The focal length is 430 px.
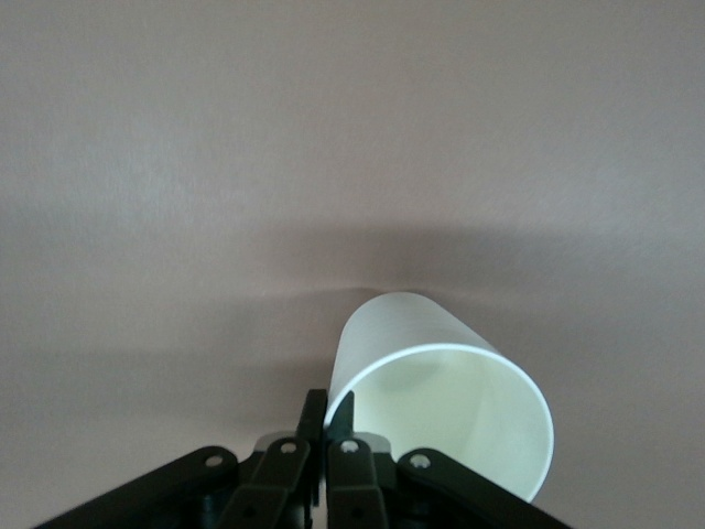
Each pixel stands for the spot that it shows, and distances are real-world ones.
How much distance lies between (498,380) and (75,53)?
0.787ft

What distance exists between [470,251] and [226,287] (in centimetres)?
12.9

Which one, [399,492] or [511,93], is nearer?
[399,492]

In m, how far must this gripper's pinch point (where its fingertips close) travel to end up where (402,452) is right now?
0.044

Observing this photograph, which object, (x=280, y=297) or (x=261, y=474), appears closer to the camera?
(x=261, y=474)

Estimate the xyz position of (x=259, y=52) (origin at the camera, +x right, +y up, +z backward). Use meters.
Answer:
(-0.047, 0.105, -0.205)

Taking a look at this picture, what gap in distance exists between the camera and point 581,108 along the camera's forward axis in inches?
8.84

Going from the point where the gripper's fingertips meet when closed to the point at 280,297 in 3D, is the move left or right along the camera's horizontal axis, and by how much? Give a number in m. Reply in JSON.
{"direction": "left", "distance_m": 0.029}

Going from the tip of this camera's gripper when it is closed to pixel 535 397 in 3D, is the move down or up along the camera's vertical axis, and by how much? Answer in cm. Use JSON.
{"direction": "up", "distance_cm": 2.0}

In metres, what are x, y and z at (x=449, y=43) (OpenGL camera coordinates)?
(0.047, 0.114, -0.214)

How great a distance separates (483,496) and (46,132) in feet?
0.769

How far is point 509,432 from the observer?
0.163 m

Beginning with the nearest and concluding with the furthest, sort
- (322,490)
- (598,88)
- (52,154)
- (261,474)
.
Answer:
(261,474) < (322,490) < (52,154) < (598,88)

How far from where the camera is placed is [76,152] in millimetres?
202

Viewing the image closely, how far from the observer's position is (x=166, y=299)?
0.215 metres

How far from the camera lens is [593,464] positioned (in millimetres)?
250

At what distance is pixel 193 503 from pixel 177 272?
0.442ft

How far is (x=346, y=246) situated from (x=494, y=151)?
0.092 metres

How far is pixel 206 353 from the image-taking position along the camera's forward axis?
0.220 metres

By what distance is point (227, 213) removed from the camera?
0.213 m

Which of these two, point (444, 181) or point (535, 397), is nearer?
point (535, 397)

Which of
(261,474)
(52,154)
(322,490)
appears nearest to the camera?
(261,474)

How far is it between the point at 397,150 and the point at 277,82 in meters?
0.068

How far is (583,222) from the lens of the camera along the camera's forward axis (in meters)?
0.232

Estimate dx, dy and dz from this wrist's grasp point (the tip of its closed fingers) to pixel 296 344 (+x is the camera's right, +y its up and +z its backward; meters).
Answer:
(-0.021, 0.023, -0.060)

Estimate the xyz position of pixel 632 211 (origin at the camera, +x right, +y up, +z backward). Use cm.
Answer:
(15.3, 3.2, -23.4)

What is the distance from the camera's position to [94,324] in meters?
0.213
